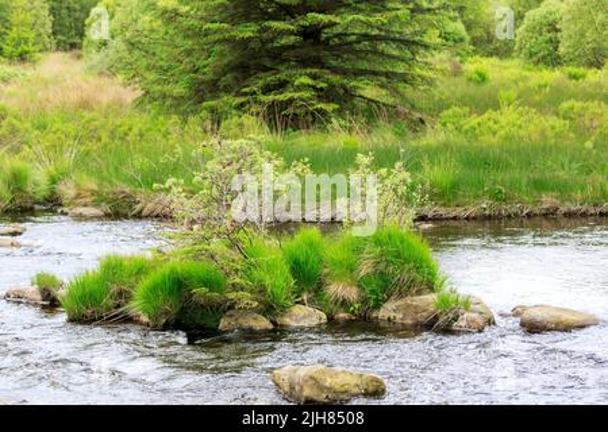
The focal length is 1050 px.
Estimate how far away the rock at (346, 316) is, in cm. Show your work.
Edge pixels: (333, 317), (356, 317)
Actual size ≈ 24.0 cm
Size in the image = 356 - 333 = 23 px
Depth = focal length · actual size / size in the image = 1050 · 24.0 / 23 = 1095.7 cm
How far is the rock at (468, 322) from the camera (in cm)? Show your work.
Edge pixels: (450, 324), (487, 325)
Actual size ≈ 36.0 cm
Size in the image = √((487 - 450)² + (325 - 324)²) = 37 px
Depth = focal length · actual size / size in the image = 1050 · 36.0 / 37 = 1021.6 cm
